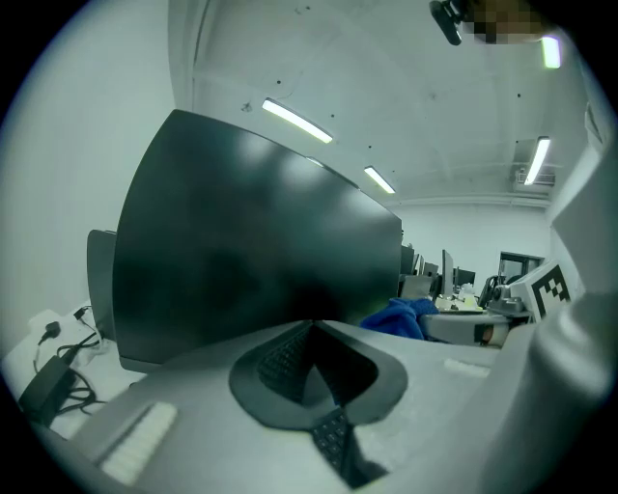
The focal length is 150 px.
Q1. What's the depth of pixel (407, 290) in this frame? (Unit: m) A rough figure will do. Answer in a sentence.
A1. The camera is separated from pixel (407, 290) by 0.81 m.

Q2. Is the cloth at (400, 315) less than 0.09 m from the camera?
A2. no

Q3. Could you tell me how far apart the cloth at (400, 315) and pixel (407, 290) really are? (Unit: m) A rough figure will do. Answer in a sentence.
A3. The distance from the cloth at (400, 315) to pixel (407, 290) is 0.86 m.

